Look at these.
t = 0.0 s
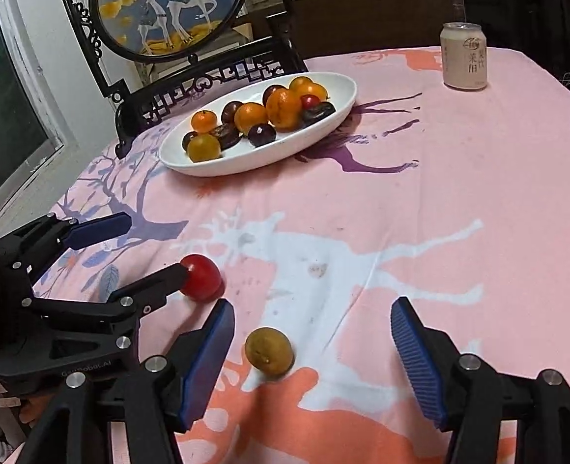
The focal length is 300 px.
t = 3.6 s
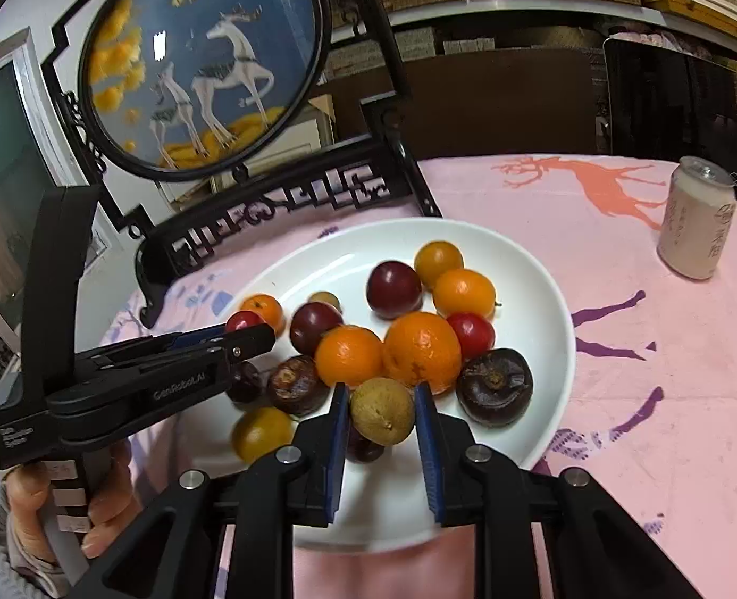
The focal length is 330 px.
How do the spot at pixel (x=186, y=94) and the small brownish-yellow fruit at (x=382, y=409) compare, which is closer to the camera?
The small brownish-yellow fruit at (x=382, y=409), by the look of it.
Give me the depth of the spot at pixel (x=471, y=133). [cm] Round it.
87 centimetres.
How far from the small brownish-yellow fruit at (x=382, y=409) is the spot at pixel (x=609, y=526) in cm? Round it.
~8 centimetres
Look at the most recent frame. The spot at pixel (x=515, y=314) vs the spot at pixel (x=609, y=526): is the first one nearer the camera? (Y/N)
N
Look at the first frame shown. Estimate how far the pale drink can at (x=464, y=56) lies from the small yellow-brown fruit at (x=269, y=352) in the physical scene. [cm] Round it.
Estimated: 39 centimetres.
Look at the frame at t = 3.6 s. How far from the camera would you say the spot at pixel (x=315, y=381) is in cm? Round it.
Looks like 19 centimetres.
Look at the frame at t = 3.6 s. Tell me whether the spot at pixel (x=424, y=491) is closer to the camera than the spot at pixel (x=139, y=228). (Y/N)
Y
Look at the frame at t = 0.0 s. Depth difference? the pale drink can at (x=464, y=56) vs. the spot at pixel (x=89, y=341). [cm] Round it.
18 centimetres.
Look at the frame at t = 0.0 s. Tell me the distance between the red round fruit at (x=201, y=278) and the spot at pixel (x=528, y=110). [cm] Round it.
37 centimetres or so.
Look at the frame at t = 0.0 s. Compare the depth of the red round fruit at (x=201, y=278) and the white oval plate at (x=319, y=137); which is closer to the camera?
The red round fruit is the nearer one.
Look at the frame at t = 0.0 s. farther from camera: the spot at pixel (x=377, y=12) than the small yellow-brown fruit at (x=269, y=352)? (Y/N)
Y
